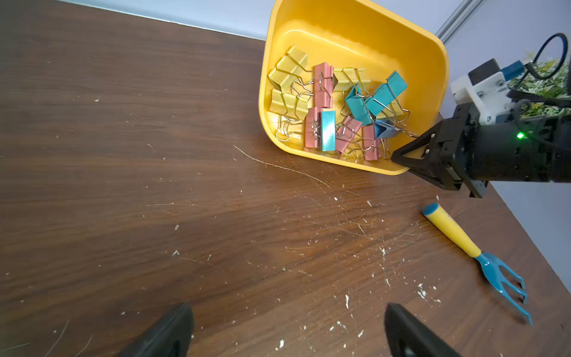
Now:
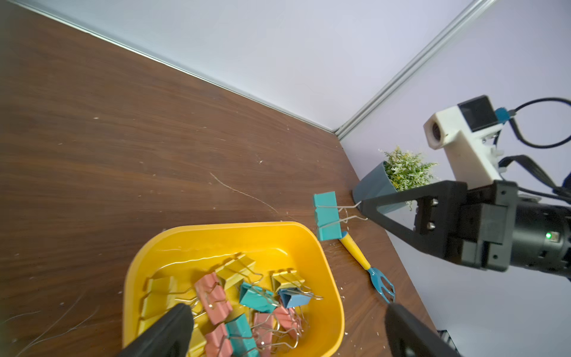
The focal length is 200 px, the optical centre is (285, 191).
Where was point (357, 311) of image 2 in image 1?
[462, 322]
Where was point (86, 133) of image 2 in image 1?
[86, 119]
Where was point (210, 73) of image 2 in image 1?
[230, 21]
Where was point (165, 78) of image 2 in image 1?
[176, 40]
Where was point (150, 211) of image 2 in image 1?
[159, 205]
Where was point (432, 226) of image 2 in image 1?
moved
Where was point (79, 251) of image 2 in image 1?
[76, 263]
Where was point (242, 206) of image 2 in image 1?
[278, 184]
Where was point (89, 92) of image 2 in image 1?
[90, 72]
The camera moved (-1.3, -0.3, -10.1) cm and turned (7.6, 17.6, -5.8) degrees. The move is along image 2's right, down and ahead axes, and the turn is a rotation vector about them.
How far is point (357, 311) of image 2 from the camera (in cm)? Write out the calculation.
Match in image 1: (462, 322)
Lens distortion: small, but non-square pixels can throw off triangulation
Depth ≈ 39.9 cm
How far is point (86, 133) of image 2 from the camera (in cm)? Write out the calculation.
Match in image 1: (86, 119)
Lens distortion: small
Without the rotation = (86, 119) rotated by (-7.6, -17.6, 5.8) degrees = (-62, 89)
Parallax in x = -62 - 86 = -148 px
Pixels from centre = -62 - 285 = -347 px
Depth = (focal length × move right - pixels from centre × move ahead) / parallax = (200 × (-1.3) - (-347) × (-10.1)) / (-148) = (-260 - 3504.7) / (-148) = -3764.7 / (-148) = 25.4 cm
